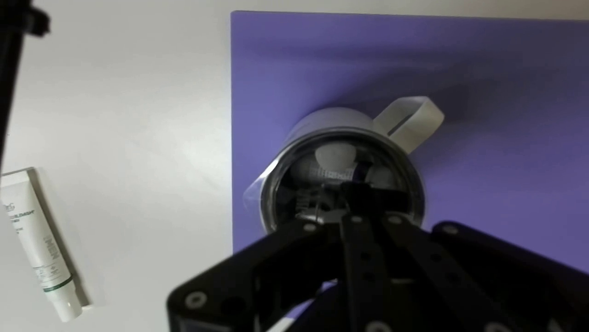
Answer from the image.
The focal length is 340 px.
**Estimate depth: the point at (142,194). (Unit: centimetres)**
29.3 centimetres

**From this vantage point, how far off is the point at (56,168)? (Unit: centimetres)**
29.3 centimetres

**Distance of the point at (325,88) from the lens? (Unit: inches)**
10.0 inches

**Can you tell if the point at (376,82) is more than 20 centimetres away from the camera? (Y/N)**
Y

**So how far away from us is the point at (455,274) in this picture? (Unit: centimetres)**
9.1 centimetres

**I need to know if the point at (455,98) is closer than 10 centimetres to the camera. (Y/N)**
N

